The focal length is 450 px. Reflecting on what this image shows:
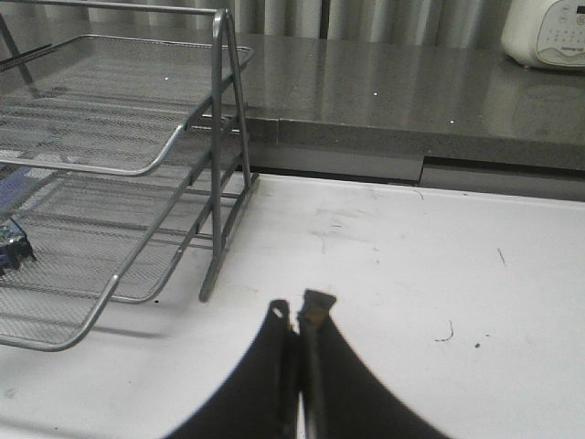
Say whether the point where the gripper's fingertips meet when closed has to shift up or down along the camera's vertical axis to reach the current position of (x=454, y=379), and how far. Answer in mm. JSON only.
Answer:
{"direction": "down", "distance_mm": 119}

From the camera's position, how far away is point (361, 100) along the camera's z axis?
0.751 metres

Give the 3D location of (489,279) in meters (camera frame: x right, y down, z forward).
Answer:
(0.230, 0.081, 0.522)

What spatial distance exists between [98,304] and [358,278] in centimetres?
29.2

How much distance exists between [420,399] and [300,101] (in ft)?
1.635

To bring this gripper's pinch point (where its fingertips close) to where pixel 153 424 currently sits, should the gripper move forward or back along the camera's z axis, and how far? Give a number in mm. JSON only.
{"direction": "forward", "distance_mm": 238}

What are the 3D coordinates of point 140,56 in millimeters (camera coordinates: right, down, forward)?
(-219, -223, 663)

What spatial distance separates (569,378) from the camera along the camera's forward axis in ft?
1.338

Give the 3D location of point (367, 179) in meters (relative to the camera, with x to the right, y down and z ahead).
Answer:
(0.124, -0.046, 0.712)

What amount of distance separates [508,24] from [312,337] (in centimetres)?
108.6

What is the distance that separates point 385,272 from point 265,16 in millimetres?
896

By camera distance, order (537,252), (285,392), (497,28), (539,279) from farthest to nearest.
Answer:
(497,28)
(537,252)
(539,279)
(285,392)

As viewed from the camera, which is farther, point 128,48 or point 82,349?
point 128,48

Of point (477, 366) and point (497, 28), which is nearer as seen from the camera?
point (477, 366)

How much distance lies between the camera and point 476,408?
37.8cm

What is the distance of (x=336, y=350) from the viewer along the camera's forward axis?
0.085 m

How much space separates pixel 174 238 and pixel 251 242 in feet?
0.315

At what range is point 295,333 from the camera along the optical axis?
0.094 meters

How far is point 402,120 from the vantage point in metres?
0.680

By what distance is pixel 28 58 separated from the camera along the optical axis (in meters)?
0.557

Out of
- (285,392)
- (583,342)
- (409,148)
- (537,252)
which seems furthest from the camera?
(409,148)

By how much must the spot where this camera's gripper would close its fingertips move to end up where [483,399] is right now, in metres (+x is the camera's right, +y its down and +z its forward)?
(0.161, 0.130, 0.269)

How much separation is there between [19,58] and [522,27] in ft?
2.967

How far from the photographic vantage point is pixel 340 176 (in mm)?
716

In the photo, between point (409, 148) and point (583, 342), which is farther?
point (409, 148)

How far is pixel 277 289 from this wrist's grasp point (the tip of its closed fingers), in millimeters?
381

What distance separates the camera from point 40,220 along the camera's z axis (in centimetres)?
57.5
